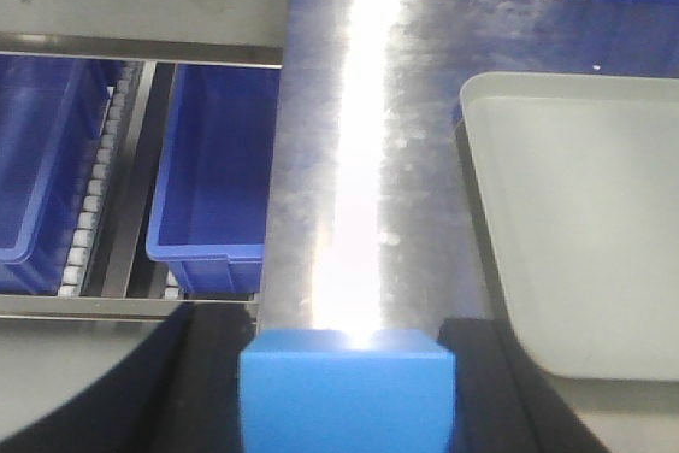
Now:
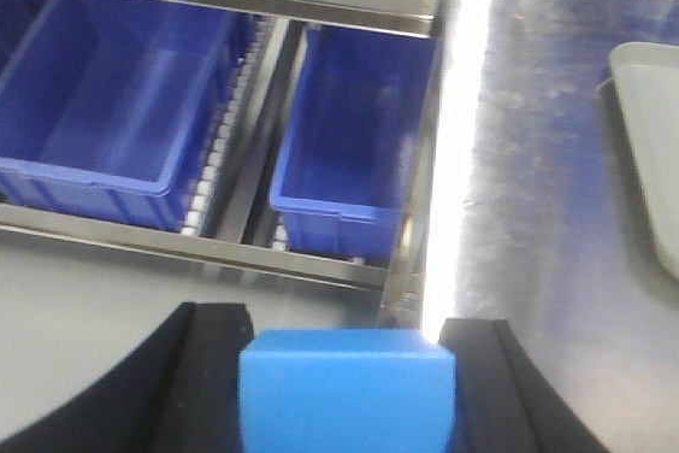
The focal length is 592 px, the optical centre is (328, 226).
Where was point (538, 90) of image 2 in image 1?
[387, 140]
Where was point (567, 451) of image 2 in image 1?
on the gripper
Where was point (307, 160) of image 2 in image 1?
[191, 197]
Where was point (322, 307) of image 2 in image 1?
hidden
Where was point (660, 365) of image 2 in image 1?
out of view
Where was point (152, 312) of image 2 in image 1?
[41, 381]
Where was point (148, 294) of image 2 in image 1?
[36, 360]
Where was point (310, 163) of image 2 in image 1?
[194, 199]
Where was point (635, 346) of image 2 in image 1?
out of view
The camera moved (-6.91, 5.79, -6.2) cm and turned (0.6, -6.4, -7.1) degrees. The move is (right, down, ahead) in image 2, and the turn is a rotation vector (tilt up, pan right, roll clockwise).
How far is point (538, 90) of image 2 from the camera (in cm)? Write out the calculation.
Same point in image 1: (387, 140)
Lens distortion: small
With the camera's turn undone = (387, 140) rotated by (-0.6, 6.4, 7.1) degrees = (465, 157)
Shift in x = 465 - 538 = -73 px
Pixels from centre = 465 - 328 = 137 px
Depth = (focal length × move right - pixels from centre × move ahead) / shift = (592 × (-6.91) - 137 × (-6.2)) / (-73) = (-4090.72 - (-849.4)) / (-73) = -3241.32 / (-73) = 44.4 cm
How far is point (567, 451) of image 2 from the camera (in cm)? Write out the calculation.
Same point in image 1: it moves with the camera, so can't triangulate
Estimated depth ≈ 8.0 cm
